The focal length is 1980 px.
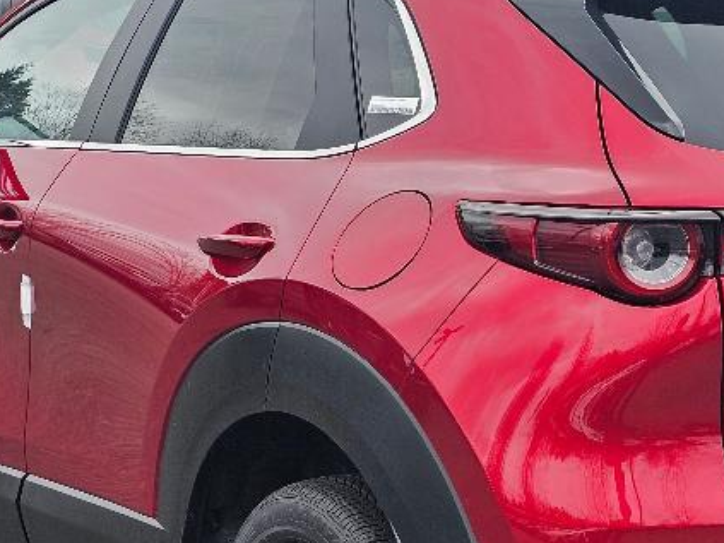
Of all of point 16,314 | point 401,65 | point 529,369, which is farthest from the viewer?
point 16,314

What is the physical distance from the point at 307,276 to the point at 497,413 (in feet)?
1.76

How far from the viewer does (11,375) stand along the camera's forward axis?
4.28 metres

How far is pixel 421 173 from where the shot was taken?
3168 mm

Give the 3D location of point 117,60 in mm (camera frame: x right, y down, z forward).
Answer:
(-504, -434, 4220)

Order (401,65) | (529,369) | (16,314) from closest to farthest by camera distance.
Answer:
(529,369) → (401,65) → (16,314)

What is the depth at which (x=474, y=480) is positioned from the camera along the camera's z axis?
9.47 ft

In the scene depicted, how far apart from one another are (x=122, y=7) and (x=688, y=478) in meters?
2.01

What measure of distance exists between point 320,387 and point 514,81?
22.7 inches

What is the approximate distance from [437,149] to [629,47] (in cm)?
35

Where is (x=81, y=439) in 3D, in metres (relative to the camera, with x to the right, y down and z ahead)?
(-0.56, 0.33, 4.00)

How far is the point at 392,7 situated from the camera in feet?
11.4

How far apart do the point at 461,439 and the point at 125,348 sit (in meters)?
1.07

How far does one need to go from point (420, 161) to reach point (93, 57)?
1.34m

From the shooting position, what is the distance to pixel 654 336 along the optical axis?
9.07 ft

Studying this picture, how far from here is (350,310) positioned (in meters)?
3.14

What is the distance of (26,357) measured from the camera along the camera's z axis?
421 centimetres

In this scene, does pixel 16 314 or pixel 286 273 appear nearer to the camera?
pixel 286 273

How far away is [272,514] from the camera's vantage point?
3.36 m

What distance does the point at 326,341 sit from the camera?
319 centimetres

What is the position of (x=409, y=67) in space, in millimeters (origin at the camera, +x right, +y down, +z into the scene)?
(82, -341, 3367)

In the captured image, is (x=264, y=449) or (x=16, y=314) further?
(x=16, y=314)

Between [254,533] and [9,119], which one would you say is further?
[9,119]
